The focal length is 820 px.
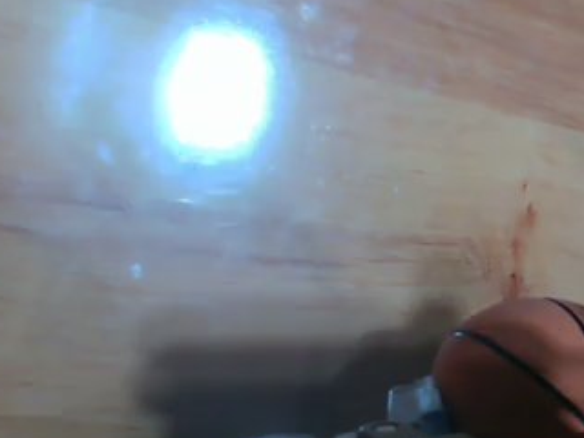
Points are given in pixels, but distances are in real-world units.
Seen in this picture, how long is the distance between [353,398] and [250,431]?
48mm

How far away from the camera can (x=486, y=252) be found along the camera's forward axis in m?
0.39

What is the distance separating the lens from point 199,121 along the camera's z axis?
37.0cm

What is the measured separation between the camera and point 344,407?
381 mm

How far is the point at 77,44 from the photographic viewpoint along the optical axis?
1.191 ft

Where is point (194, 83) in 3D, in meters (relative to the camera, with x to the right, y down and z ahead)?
(-0.042, -0.059, 0.369)

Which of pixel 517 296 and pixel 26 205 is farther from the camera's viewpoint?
pixel 517 296

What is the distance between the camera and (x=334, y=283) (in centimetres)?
37.9

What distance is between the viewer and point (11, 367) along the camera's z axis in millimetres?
366

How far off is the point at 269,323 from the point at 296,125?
0.297 feet

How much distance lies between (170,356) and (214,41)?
140 mm

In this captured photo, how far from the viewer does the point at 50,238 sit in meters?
0.36

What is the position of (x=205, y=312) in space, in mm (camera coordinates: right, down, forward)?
(-38, 42, 373)

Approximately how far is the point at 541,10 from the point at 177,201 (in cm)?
19.3

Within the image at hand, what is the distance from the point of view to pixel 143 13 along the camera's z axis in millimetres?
365

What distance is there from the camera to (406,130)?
0.38 meters

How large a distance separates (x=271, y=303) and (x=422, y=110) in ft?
0.37

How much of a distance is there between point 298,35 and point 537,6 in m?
0.12

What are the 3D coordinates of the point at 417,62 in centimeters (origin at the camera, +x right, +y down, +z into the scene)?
(5.8, -7.3, 37.9)
